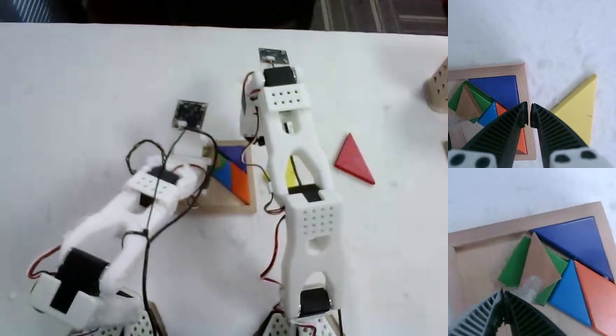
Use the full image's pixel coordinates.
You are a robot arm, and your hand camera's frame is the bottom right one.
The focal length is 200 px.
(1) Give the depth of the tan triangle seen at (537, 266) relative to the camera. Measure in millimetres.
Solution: 124 millimetres
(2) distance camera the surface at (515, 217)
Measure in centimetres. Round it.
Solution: 14 centimetres
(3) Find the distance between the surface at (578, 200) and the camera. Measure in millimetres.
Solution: 147 millimetres
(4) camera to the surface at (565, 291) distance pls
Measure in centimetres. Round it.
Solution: 13 centimetres
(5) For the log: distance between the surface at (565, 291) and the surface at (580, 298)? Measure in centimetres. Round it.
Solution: 1 centimetre
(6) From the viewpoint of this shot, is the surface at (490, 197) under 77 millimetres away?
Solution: No
